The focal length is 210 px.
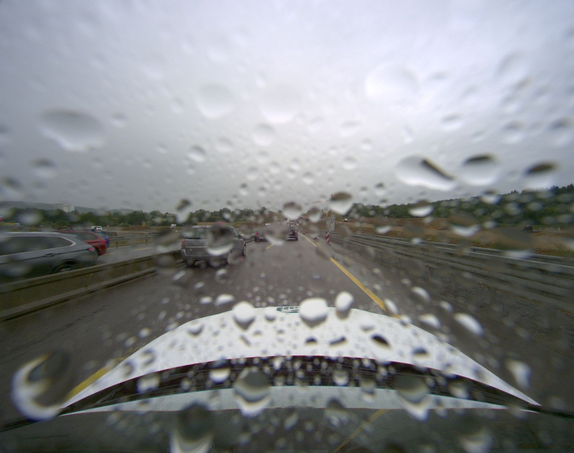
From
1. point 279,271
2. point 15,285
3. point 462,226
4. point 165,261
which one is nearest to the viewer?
point 15,285

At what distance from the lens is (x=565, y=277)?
3008 mm

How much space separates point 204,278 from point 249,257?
3.75 meters

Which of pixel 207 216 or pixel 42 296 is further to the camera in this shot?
pixel 207 216

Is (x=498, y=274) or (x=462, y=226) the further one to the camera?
(x=462, y=226)

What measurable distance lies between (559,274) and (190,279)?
841cm

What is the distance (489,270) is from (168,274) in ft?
28.3

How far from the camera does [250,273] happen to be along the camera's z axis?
6.97m

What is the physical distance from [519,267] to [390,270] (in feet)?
12.9

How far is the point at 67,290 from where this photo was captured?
15.1 feet

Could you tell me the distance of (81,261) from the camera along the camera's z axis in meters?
5.04

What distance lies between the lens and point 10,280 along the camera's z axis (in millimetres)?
3677

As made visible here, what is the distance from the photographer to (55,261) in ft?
16.6

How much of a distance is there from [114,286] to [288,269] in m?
4.94

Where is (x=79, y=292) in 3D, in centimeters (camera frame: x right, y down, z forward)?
(-478, 150, 486)

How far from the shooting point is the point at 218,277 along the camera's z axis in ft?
23.7

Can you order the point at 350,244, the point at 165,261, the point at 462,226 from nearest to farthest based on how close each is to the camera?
the point at 165,261
the point at 350,244
the point at 462,226

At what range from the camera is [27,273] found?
4.59m

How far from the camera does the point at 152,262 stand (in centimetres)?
734

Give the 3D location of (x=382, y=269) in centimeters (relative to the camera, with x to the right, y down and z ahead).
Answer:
(319, 155, 751)

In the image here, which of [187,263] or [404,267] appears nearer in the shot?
[187,263]

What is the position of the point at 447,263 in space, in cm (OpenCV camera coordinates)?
(391, 94, 538)

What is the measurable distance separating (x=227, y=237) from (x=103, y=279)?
11.4 ft
